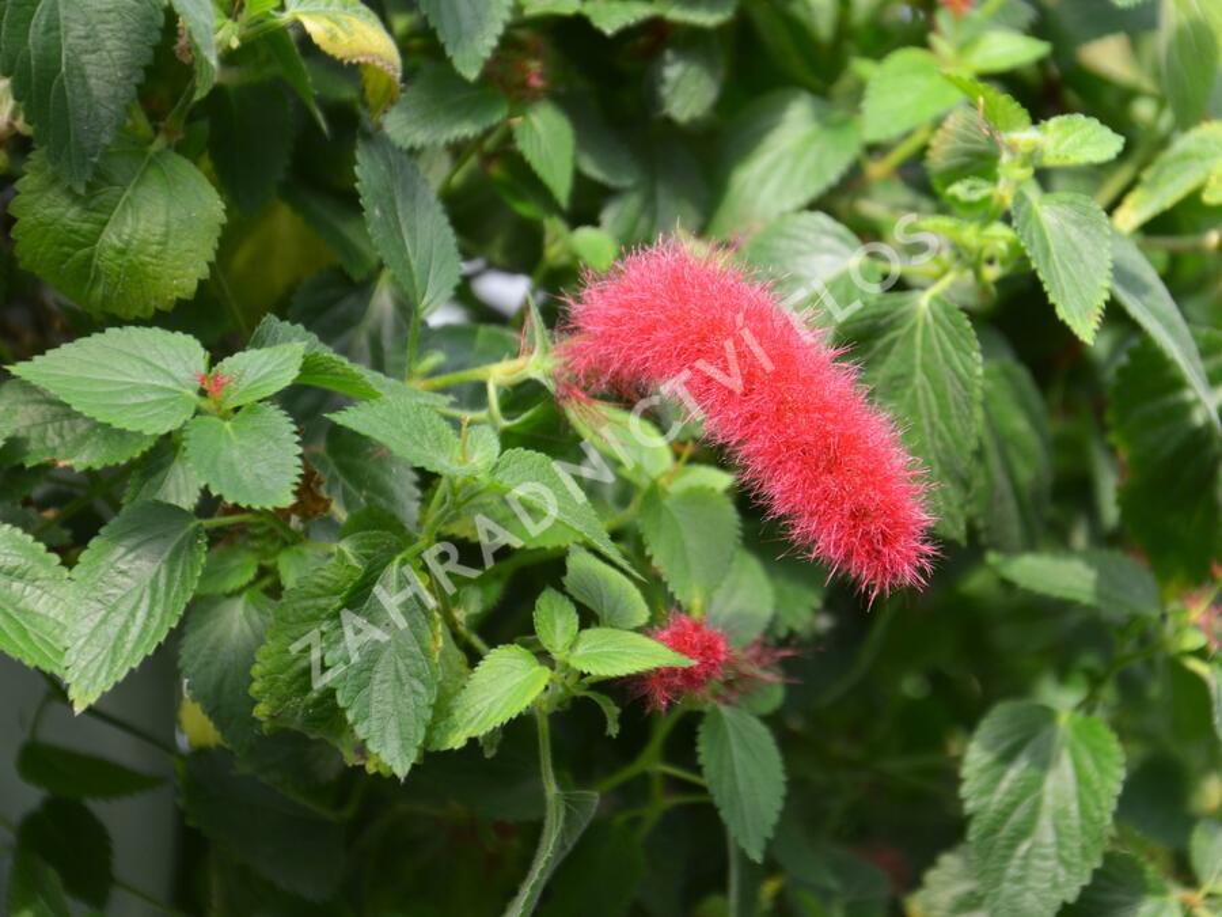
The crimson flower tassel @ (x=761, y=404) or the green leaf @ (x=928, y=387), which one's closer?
crimson flower tassel
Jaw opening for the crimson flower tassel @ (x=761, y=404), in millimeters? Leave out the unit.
21
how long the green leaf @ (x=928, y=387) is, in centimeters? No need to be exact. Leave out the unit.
4
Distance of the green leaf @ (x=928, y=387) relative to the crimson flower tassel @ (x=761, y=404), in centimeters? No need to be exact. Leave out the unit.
8
